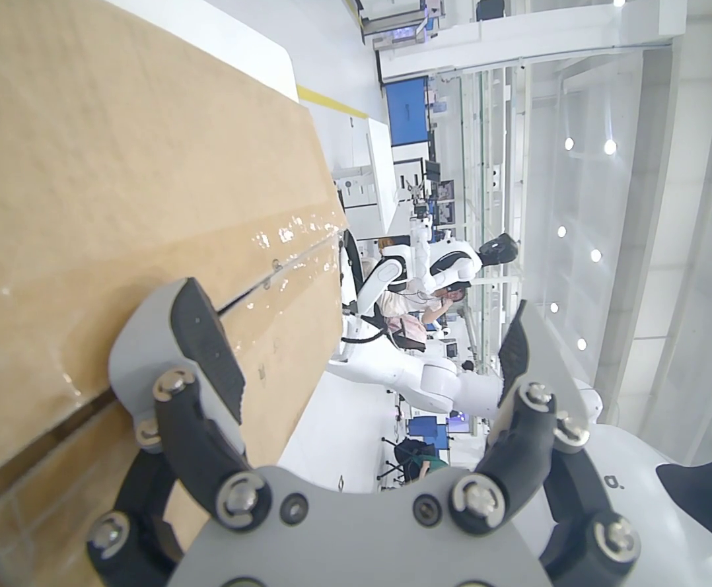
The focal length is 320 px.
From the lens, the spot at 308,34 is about 2.61 meters away.
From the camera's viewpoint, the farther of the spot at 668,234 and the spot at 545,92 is the spot at 545,92.
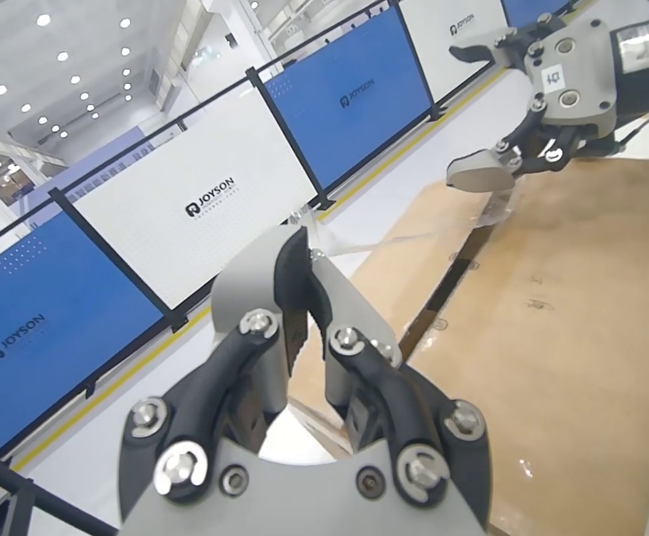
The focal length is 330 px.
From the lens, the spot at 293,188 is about 2.54 meters away.
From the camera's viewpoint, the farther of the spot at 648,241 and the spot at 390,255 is the spot at 390,255.
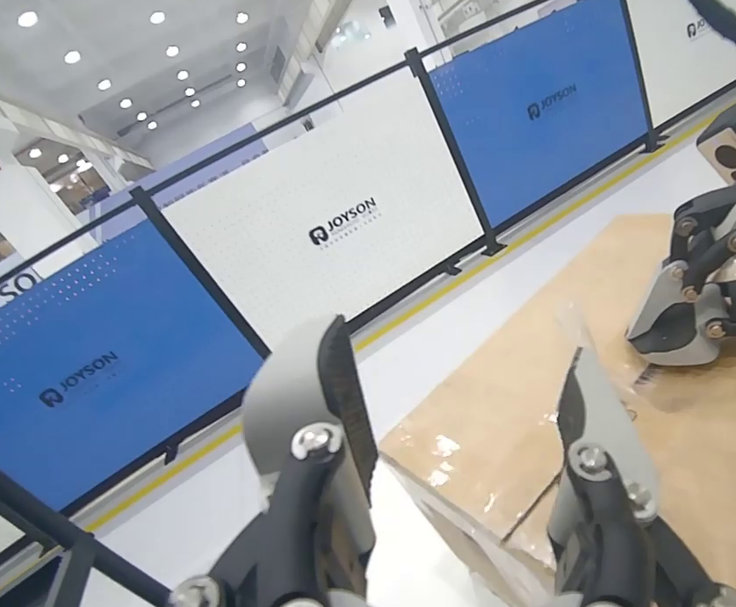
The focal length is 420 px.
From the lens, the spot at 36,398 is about 2.09 meters away.
